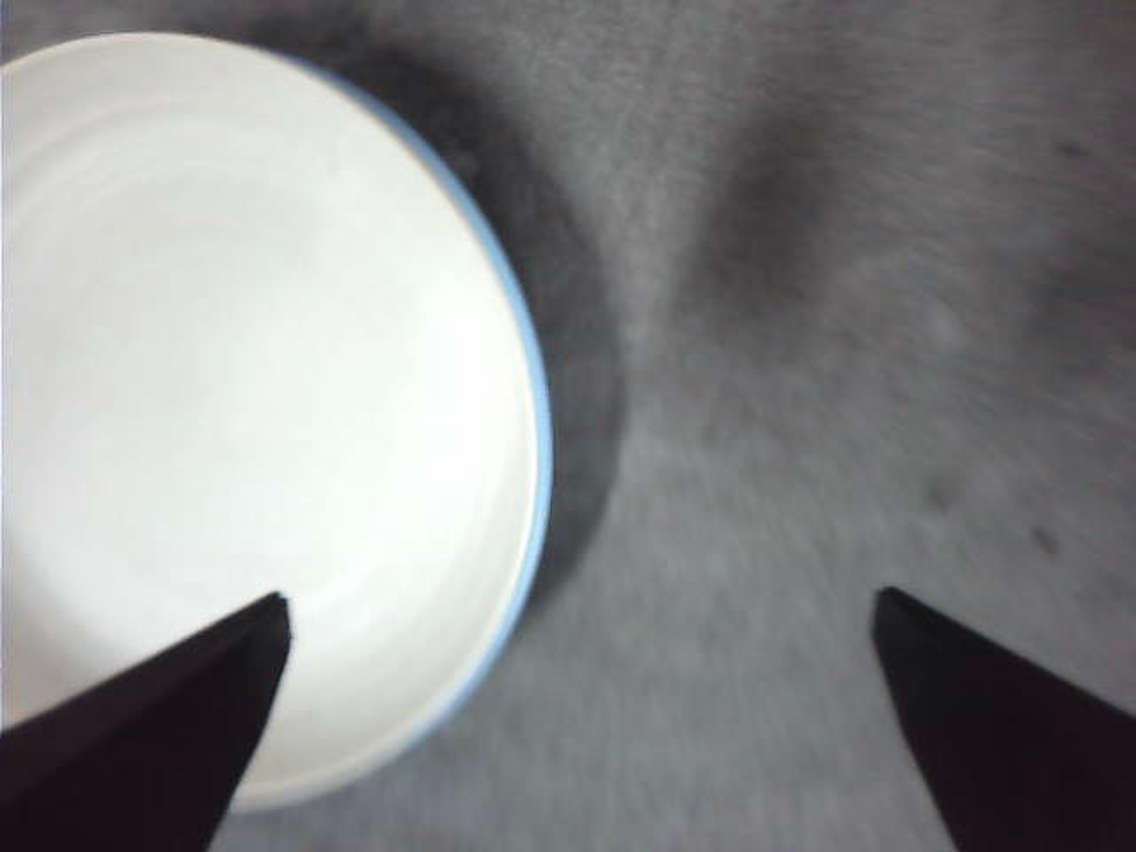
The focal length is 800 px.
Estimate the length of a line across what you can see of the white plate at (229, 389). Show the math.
True size ≈ 18.8 cm
Edges: (276, 55), (276, 806)
Size in the image = 806 - 55 = 751 px
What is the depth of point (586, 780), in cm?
22.1
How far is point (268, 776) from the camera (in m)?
0.216
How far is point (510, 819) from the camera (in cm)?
22.9
